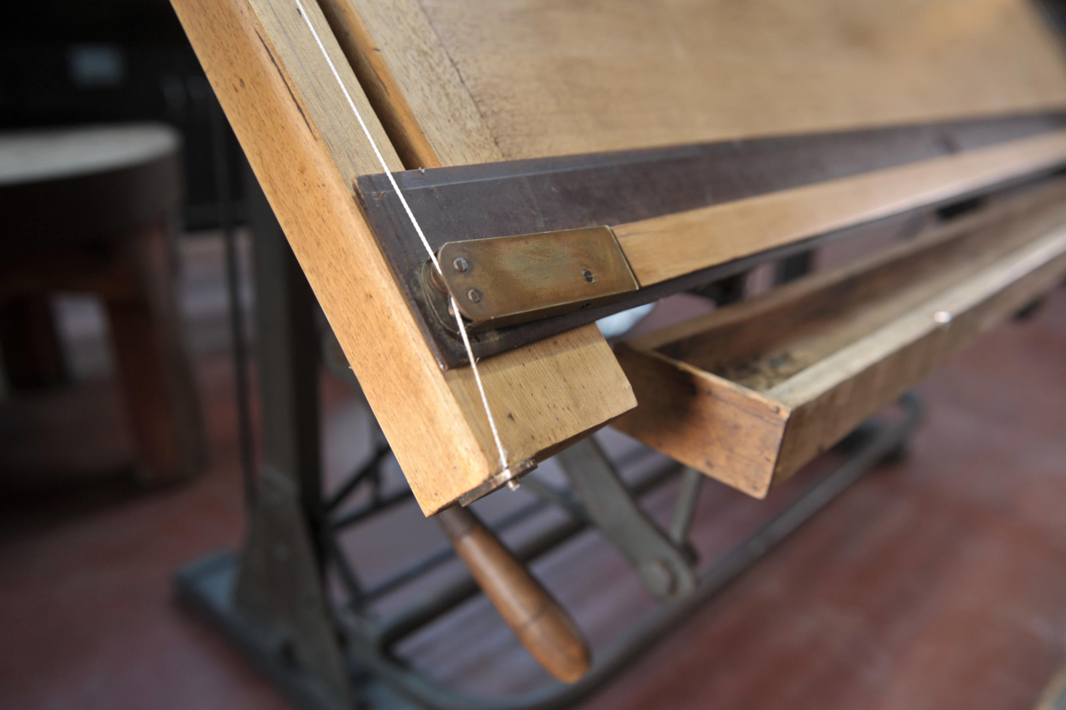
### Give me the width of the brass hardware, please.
0.040m

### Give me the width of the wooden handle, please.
0.028m

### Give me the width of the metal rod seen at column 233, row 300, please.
0.010m

